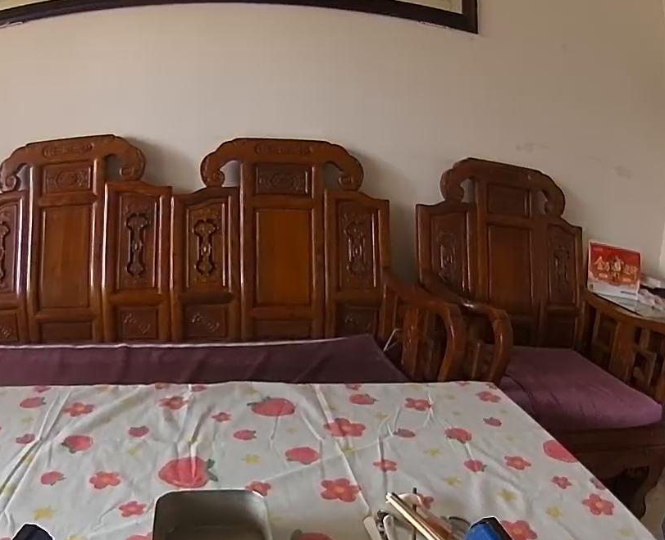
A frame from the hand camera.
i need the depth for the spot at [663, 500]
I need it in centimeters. 141.1 centimeters
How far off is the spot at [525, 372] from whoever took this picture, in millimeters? 1387 millimeters
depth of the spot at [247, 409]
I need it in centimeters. 83.7 centimeters
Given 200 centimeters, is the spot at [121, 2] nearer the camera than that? Yep
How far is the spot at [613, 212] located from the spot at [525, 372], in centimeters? 100.0 centimeters
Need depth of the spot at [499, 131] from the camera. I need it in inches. 70.2 inches
